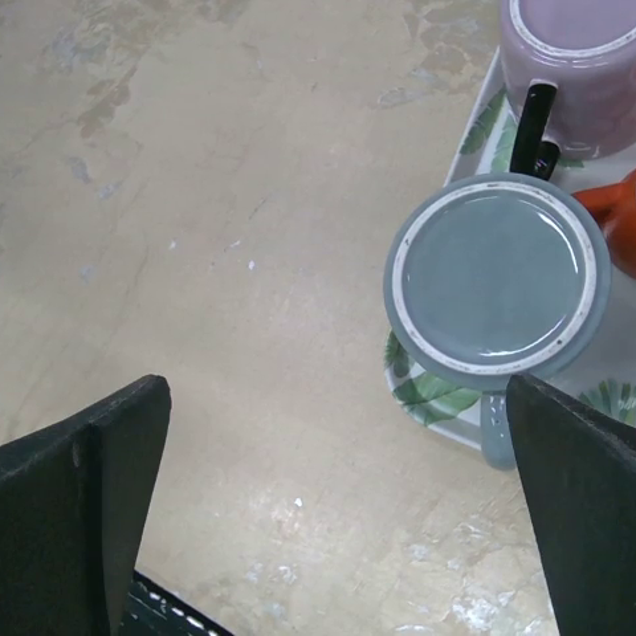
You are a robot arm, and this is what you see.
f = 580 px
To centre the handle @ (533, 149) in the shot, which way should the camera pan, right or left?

right

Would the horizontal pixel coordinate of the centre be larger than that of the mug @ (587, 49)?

no

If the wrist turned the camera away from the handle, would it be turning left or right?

left

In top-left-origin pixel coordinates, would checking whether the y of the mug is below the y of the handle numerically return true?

yes

